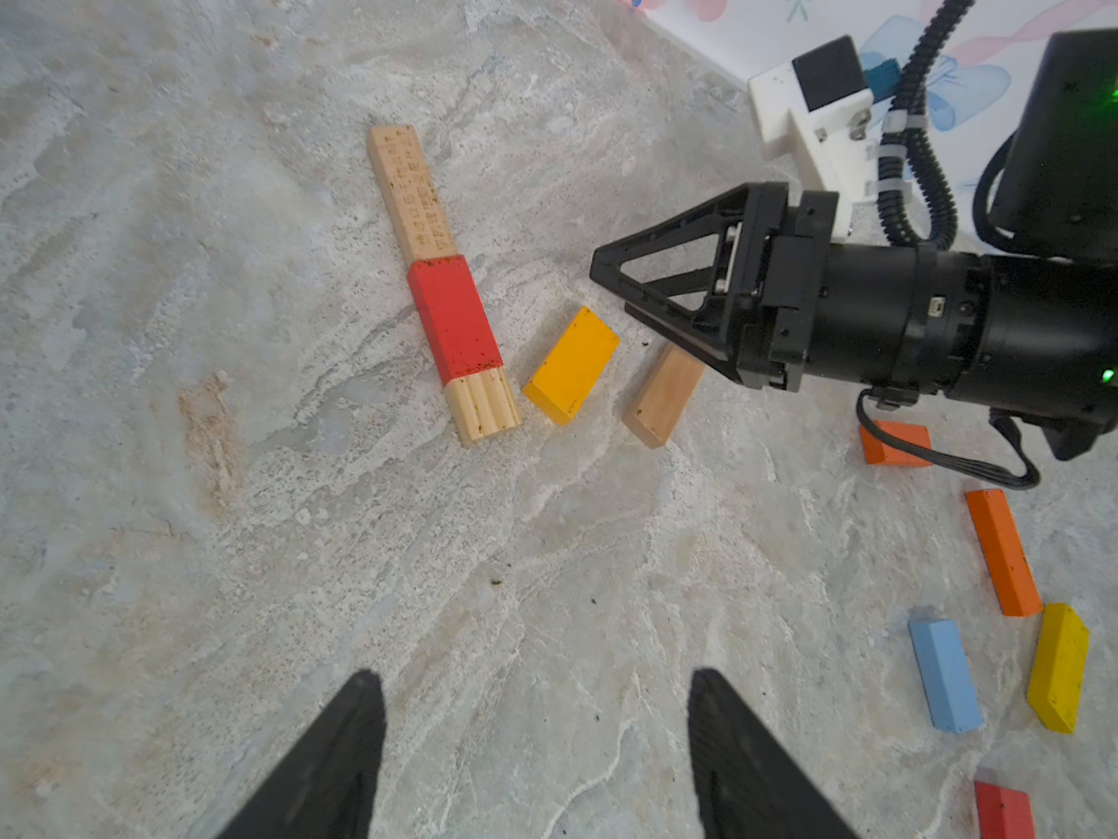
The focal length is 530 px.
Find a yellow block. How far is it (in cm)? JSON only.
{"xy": [559, 388], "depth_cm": 27.7}
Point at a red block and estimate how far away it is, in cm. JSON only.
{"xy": [448, 298], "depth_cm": 26.4}
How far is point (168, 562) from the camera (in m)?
0.199
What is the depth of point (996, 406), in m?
0.210
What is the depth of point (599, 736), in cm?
24.8
